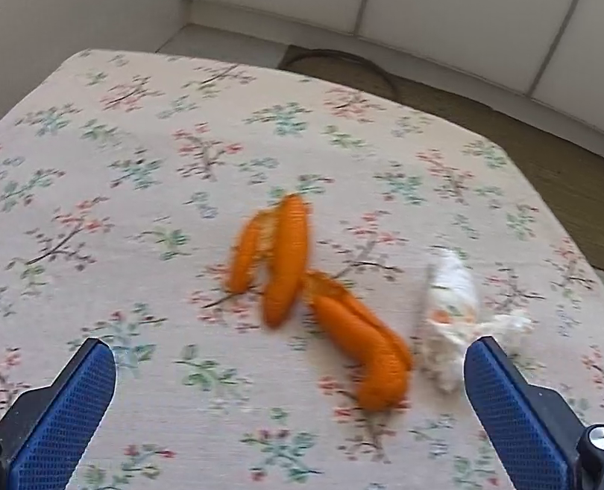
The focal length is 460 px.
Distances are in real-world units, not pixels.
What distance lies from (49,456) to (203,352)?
183mm

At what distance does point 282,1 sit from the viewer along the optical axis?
86.4cm

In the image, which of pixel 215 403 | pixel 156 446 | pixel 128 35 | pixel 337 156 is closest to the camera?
pixel 156 446

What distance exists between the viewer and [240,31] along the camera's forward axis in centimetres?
96.2

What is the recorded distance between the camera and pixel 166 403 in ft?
0.757

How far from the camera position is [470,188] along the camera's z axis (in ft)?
1.217

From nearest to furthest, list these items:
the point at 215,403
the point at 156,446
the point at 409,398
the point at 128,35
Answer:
the point at 156,446
the point at 215,403
the point at 409,398
the point at 128,35

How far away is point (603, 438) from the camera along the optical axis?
67mm

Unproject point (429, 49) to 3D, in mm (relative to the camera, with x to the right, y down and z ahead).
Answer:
(266, -402, 869)

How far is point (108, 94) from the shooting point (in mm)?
371

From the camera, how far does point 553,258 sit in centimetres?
35.6

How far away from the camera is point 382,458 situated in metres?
0.232

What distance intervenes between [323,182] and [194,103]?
132 mm

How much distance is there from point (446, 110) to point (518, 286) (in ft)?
2.249

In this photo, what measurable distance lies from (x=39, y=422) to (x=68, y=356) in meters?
0.183

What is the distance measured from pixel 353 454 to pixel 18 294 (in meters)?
0.220

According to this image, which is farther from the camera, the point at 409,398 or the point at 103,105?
the point at 103,105

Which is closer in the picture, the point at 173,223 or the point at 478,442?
the point at 478,442

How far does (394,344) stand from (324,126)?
0.657 feet

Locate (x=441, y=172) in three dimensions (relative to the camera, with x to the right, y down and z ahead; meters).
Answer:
(0.118, -0.060, 0.372)

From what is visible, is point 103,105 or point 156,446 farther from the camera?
point 103,105

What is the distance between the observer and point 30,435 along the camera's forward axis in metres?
0.069

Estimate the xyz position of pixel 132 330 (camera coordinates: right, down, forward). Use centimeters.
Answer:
(-9.8, 5.0, 25.2)
